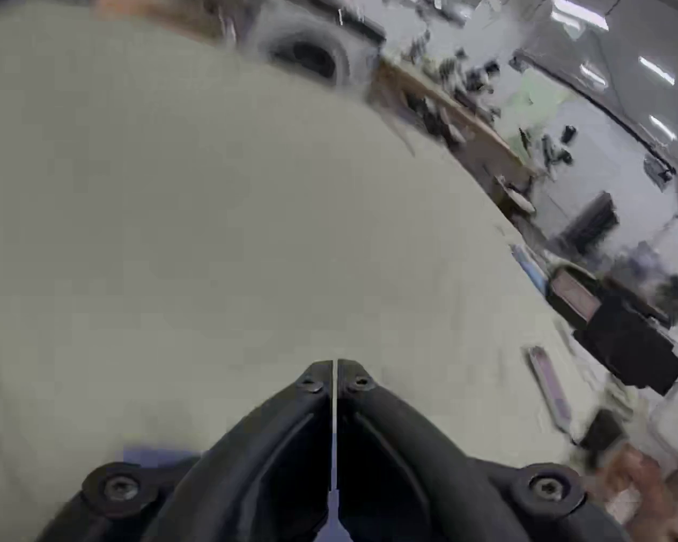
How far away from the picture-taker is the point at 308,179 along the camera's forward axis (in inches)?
17.47

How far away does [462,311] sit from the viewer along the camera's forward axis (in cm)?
44.6

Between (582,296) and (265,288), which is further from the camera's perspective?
(265,288)

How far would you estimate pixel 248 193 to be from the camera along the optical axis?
1.151 feet

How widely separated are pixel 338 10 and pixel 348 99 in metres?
0.516

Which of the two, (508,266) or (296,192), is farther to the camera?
(508,266)

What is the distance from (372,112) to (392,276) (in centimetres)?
76.3

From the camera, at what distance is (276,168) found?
0.419m

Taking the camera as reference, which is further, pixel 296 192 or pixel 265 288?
pixel 296 192

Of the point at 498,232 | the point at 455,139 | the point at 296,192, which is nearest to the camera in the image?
the point at 296,192

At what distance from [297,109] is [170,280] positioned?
1.740 feet

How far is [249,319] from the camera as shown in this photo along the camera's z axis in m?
0.255

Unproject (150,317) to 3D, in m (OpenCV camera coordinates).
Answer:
(-0.143, 0.040, 0.204)

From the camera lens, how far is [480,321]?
0.459 m

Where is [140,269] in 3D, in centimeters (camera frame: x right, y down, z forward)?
(-16.4, 0.4, 22.0)

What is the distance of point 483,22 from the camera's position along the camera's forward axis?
4.500 m

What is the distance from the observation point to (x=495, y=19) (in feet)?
14.149

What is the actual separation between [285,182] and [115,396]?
1.104 ft

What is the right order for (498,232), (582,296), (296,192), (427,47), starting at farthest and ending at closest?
1. (427,47)
2. (498,232)
3. (296,192)
4. (582,296)

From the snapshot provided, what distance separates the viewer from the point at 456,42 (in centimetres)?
506.4

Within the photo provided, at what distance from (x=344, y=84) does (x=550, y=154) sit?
328.0 centimetres

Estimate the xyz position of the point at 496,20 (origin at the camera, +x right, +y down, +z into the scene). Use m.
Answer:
(3.412, -5.088, 4.324)

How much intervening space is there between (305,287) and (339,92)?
874mm
